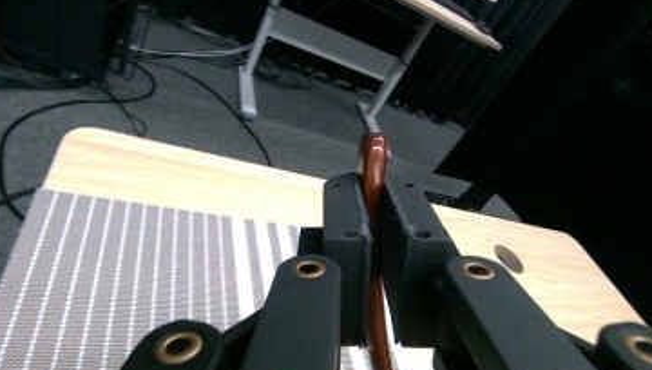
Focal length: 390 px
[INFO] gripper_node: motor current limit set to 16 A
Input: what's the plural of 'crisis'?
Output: crises
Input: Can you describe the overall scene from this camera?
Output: A black gripper is closed on a slim, glossy reddish-brown object above a light wood tabletop with a grey and white striped mat. Behind the table there's a grey carpeted floor with loose black cables, the legs of another desk, and dark curtains or panels.
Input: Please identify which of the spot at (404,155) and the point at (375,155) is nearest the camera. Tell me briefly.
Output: Should be the point at (375,155).
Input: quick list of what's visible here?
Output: A black gripper, a glossy brown object, a striped mat, a light wood table, cables, a grey floor and another desk with pale metal legs.
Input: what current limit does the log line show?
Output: The motor current limit is set to 16 A.
